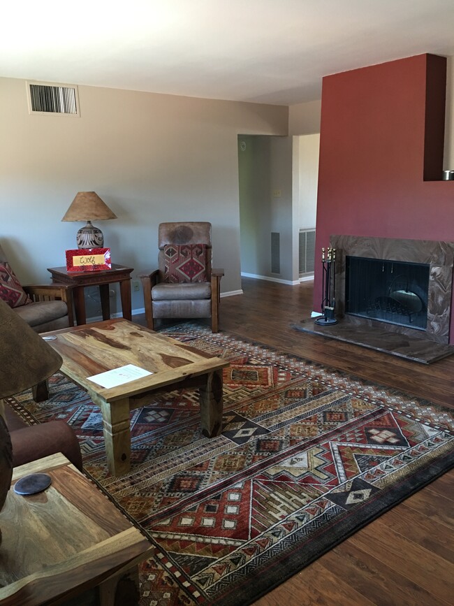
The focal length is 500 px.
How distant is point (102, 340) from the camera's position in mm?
3154

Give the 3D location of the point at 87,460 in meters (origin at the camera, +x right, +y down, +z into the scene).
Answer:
(-0.72, 0.81, 2.55)

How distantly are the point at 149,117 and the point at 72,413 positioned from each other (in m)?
3.41

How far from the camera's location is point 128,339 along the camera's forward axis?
3152mm

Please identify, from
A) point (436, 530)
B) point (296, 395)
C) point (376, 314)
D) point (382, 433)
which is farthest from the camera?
point (376, 314)

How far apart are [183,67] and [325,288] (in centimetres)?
243

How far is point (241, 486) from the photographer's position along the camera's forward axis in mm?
2285

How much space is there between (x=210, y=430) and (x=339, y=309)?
266 centimetres

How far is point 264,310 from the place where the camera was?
552cm

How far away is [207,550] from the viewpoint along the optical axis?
1.89 m

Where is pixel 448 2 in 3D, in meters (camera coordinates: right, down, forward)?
(1.25, -1.69, 2.80)

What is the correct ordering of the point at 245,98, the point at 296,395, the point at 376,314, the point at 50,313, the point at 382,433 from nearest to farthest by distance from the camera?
1. the point at 382,433
2. the point at 296,395
3. the point at 50,313
4. the point at 376,314
5. the point at 245,98

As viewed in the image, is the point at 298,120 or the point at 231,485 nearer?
the point at 231,485

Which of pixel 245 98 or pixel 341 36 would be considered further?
pixel 245 98

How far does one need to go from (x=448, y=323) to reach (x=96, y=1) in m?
3.43

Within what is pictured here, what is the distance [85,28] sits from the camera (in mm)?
3098

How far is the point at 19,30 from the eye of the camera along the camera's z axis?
3.10 meters

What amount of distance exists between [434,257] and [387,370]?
113 cm

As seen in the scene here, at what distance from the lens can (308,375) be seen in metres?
3.60

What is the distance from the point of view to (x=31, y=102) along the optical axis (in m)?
4.53

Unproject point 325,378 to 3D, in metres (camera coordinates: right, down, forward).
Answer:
(0.70, 0.54, 3.54)

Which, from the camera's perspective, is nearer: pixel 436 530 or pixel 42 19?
pixel 436 530

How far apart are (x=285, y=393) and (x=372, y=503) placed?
122 centimetres
